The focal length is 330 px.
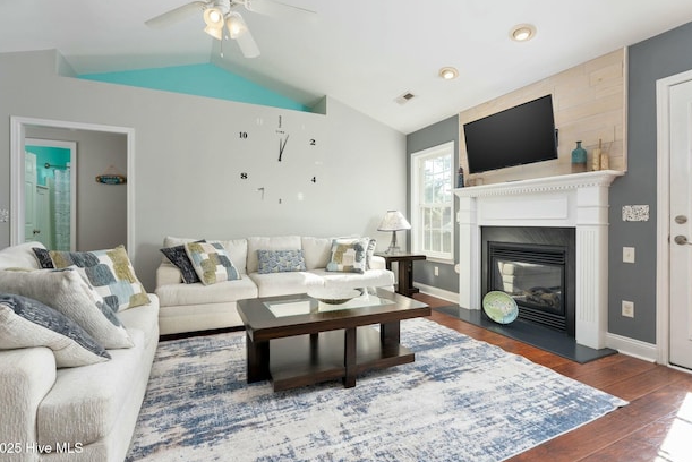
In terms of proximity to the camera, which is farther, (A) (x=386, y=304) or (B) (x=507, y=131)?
(B) (x=507, y=131)

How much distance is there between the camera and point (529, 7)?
2479mm

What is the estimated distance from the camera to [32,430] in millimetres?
1086

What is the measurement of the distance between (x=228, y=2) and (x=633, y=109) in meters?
3.01

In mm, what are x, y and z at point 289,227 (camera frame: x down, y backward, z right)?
(-54, -4409, -751)

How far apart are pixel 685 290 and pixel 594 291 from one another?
0.53 meters

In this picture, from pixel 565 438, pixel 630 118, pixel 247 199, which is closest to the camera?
pixel 565 438

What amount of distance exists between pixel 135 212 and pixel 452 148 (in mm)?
3830

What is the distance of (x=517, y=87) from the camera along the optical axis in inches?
135

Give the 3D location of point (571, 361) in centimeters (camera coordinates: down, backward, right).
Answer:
(96, -250, 166)

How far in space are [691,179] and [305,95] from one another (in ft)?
13.2

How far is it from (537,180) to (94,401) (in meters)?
3.37

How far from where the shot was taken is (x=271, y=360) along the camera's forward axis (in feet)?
7.16

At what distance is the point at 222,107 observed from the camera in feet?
13.2

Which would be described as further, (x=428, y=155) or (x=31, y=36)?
(x=428, y=155)

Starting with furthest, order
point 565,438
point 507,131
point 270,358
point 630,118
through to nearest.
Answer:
point 507,131
point 630,118
point 270,358
point 565,438

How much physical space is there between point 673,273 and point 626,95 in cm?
138

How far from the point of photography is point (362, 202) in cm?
488

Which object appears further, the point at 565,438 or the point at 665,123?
the point at 665,123

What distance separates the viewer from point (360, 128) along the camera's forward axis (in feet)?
15.8

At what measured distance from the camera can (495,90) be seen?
3540 millimetres

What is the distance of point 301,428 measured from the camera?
1.67 m

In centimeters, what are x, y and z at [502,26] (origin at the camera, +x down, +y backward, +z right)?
(-166, -271, 126)
